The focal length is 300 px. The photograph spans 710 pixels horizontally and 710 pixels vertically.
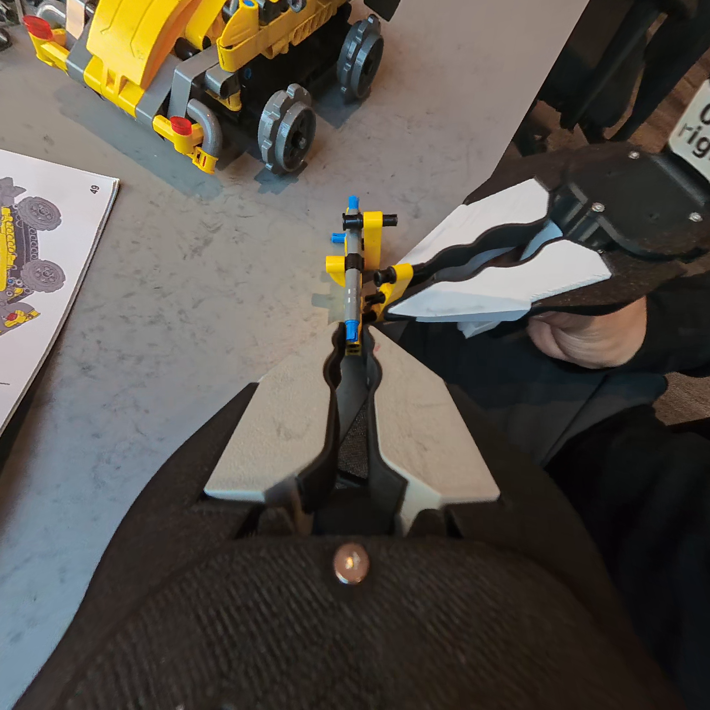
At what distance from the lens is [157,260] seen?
13.9cm

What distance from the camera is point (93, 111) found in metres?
0.149

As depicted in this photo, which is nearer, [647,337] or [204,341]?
[204,341]

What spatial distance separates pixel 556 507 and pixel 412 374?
5.0cm

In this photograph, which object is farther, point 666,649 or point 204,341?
point 666,649

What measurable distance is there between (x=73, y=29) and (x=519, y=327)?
0.309 meters

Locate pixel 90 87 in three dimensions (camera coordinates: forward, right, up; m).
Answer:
(0.128, -0.113, 0.115)

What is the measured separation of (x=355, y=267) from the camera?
130mm

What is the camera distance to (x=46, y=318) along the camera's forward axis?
4.69 inches

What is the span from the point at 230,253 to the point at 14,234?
0.084 m

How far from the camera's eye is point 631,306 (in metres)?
0.175

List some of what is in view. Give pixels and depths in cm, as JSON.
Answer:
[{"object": "grey mottled table", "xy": [154, 345], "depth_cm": 13.0}]

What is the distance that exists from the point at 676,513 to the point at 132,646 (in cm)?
30.0

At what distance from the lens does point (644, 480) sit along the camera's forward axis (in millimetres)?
224

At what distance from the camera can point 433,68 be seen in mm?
232

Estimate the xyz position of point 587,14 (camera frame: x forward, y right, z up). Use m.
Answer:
(0.770, 0.602, 0.880)

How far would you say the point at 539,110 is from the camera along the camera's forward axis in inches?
51.91

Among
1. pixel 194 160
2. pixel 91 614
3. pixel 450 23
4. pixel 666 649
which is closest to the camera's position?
pixel 91 614
